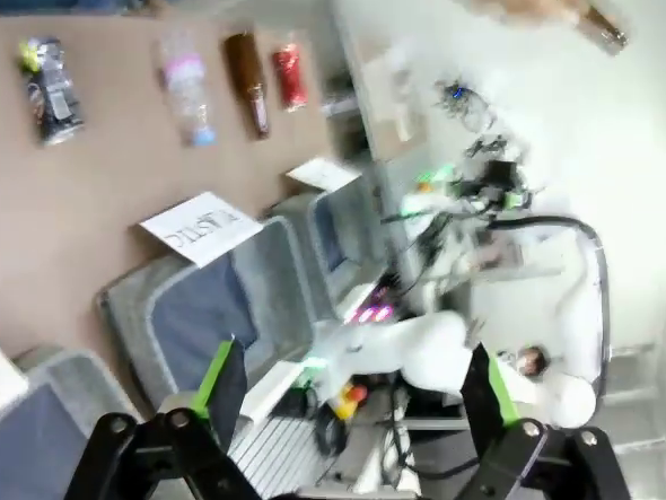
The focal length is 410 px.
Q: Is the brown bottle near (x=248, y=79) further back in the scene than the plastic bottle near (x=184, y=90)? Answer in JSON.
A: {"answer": true}
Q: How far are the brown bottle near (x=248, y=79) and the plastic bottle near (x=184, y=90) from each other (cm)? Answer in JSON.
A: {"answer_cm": 14.3}
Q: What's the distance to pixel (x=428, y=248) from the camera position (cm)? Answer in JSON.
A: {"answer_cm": 223.0}
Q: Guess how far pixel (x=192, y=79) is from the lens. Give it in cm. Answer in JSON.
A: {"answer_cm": 51.9}
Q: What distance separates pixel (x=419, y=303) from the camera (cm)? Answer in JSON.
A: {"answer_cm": 208.5}
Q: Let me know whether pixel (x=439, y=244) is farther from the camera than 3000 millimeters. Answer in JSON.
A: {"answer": false}
